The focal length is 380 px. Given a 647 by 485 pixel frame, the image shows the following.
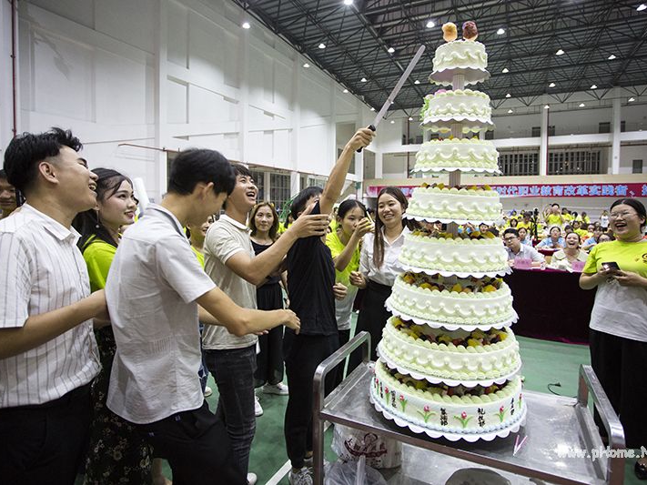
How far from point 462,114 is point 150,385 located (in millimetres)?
1527

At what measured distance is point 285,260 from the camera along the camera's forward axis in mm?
2118

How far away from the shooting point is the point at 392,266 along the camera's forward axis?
249cm

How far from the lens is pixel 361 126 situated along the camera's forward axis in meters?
17.8

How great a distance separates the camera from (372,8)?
34.9 ft

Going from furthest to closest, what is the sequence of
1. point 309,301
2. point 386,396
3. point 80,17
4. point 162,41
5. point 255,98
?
point 255,98 > point 162,41 > point 80,17 > point 309,301 > point 386,396

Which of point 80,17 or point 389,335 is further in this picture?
point 80,17

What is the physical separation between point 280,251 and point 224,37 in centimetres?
1014

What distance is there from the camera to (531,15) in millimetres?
11077

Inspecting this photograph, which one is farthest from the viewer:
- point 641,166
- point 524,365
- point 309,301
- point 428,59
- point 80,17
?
point 641,166

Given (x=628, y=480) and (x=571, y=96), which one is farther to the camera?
(x=571, y=96)

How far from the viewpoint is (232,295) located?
1780 millimetres

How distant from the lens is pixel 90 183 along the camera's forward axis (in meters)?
1.46

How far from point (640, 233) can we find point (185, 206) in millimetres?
2687

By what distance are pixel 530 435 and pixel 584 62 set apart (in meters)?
17.8

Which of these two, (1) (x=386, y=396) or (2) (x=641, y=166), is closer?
(1) (x=386, y=396)

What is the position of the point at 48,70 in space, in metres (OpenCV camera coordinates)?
(-4.34, -2.72, 6.02)

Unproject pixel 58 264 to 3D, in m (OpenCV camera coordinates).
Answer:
(-0.82, 0.07, 1.18)

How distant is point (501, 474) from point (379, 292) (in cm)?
118

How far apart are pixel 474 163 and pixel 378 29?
12232 mm

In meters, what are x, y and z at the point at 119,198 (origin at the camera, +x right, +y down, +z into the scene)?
(-0.95, -0.20, 1.78)

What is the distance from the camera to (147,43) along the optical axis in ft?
25.7

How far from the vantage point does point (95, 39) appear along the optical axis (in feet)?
21.8
